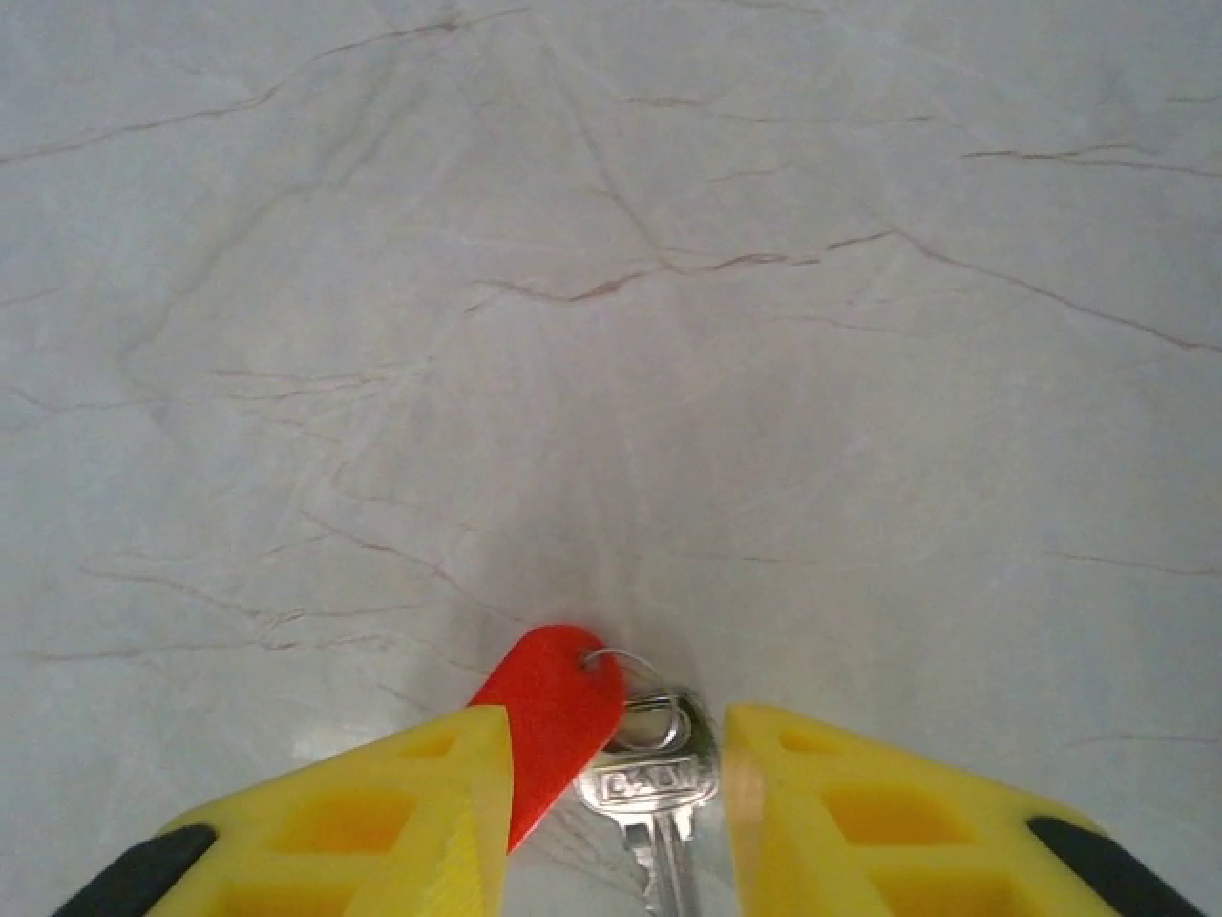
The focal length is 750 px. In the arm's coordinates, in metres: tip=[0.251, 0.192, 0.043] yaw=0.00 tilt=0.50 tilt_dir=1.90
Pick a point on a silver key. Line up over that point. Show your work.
Silver key: at (653, 788)
Spot straight below the gripper: (647, 673)
Offset right in the image ~ 0.001 m
Offset up in the image ~ -0.019 m
Image right, in the arm's axes = (cos(yaw), sin(yaw)) = (cos(0.00), sin(0.00)) = (1.000, 0.000)
Image up, in the arm's axes = (-sin(yaw), cos(yaw)) = (0.000, 1.000)
Move = offset right * image right + offset up * image up = 0.001 * (1.000, 0.000) + (-0.019) * (0.000, 1.000) = (0.001, -0.019) m
Target = tip + move = (0.251, 0.192) + (0.001, -0.019) = (0.252, 0.173) m
Length of the move = sqrt(0.001**2 + (-0.019)**2) = 0.019 m
Lined up already (within 0.02 m)? 0.019 < 0.02, so yes
